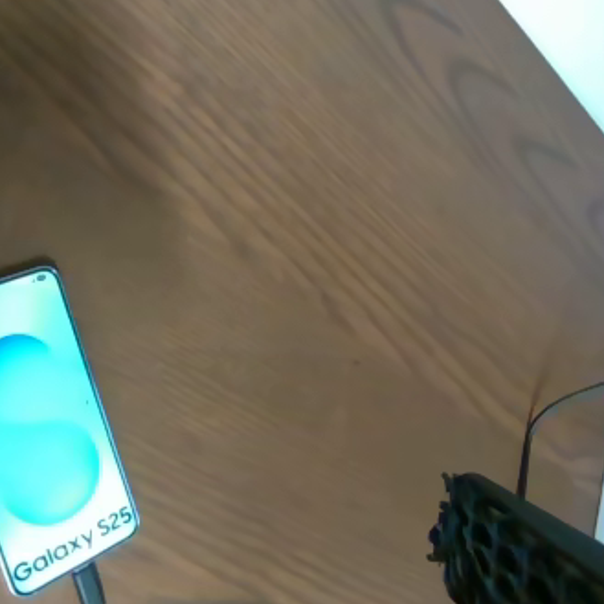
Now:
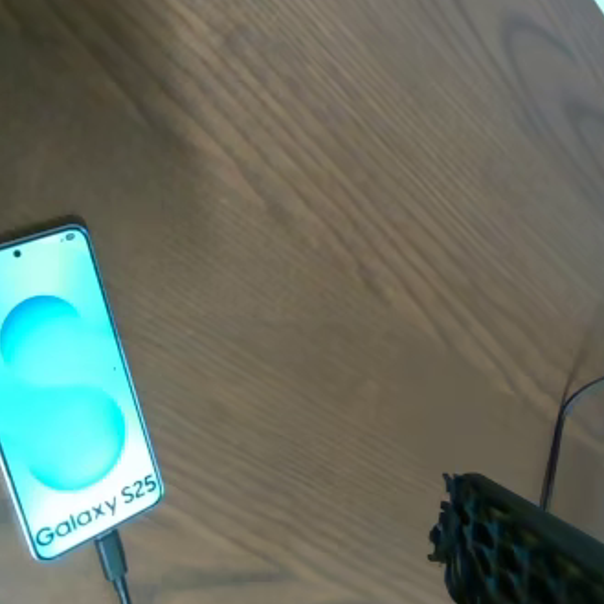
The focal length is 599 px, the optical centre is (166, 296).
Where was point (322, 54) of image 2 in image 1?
[278, 99]
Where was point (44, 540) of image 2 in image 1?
[22, 575]
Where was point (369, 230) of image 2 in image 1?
[331, 262]
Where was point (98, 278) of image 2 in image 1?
[69, 315]
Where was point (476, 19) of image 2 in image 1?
[423, 63]
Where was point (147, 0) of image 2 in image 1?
[111, 55]
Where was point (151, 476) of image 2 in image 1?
[126, 508]
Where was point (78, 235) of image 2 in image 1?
[48, 276]
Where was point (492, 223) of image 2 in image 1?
[450, 252]
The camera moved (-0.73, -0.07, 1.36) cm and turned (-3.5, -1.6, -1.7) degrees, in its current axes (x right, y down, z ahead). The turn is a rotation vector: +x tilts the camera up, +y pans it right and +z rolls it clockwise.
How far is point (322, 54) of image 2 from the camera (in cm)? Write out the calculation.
In image 1: (278, 99)
Lens distortion: small
With the camera's turn undone = (278, 99) rotated by (3.5, 1.6, 1.7) degrees = (305, 60)
Parallax in x = 305 − 322 = -17 px
Pixels from centre = 305 − 166 = 139 px
Depth = (focal length × move right − pixels from centre × move ahead) ÷ parallax = (599 × (-0.73) − 139 × 1.36) ÷ (-17) = (-437.27 − 189.04) ÷ (-17) = -626.31 ÷ (-17) = 36.8 cm
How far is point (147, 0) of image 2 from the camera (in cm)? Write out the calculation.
In image 1: (111, 55)
Lens distortion: small
With the camera's turn undone = (111, 55) rotated by (3.5, 1.6, 1.7) degrees = (134, 11)
Parallax in x = 134 − 147 = -13 px
Pixels from centre = 134 − 166 = -32 px
Depth = (focal length × move right − pixels from centre × move ahead) ÷ parallax = (599 × (-0.73) − (-32) × 1.36) ÷ (-13) = (-437.27 − (-43.52)) ÷ (-13) = -393.75 ÷ (-13) = 30.3 cm
